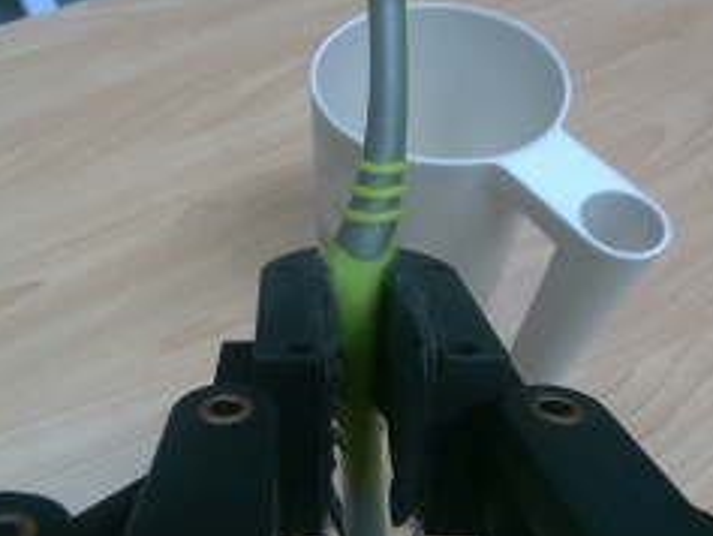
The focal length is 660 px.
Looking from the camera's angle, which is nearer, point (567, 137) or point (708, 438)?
point (567, 137)

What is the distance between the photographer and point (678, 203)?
12.03 inches

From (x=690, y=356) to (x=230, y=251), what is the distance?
18.5 cm

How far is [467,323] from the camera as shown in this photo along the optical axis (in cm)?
8.7

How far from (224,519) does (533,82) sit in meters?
0.19

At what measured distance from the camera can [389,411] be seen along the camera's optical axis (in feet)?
0.31

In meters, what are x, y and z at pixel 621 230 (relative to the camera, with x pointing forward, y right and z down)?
(0.171, 0.066, -0.009)

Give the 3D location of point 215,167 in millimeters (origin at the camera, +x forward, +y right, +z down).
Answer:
(304, -67, -47)

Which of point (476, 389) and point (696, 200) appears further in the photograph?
point (696, 200)

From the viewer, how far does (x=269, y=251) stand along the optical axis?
0.28 m

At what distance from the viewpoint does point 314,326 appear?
0.09 metres

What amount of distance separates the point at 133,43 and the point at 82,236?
140 millimetres

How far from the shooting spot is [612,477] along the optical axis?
0.06 meters

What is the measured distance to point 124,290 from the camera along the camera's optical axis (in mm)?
259

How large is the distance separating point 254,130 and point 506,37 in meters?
0.14

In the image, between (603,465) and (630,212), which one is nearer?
(603,465)

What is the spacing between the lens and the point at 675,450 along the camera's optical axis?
235 millimetres
